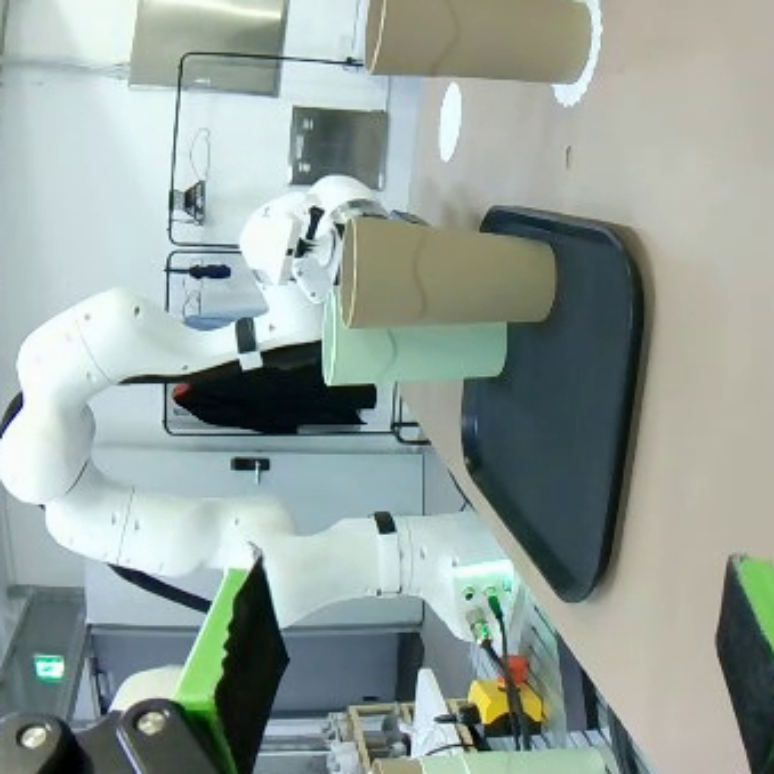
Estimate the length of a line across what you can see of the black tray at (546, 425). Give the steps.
True size ≈ 26.3 cm
Edge pixels: (532, 556), (569, 217)
Size in the image = √((569 - 532)² + (556 - 217)²) = 341 px
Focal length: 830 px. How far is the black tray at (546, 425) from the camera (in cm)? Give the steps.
Depth = focal length · true size / size in the image = 830 · 26.3 / 341 = 64.0 cm
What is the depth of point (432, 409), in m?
1.015
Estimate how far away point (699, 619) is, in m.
0.421
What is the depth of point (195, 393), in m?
4.177
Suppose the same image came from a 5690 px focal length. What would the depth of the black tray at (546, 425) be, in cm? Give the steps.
Depth = focal length · true size / size in the image = 5690 · 26.3 / 341 = 438.8 cm
